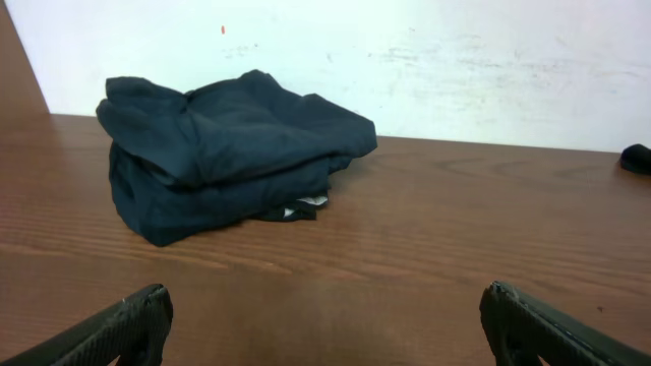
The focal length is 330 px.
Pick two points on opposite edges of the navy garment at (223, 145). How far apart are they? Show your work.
Real span ≈ 29.2 cm
Edges: (110, 167), (366, 118)
Span in pixels = sqrt((366 - 110)^2 + (167 - 118)^2) = 261 px
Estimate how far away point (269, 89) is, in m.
0.516
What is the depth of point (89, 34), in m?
0.548
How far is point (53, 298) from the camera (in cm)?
28.3
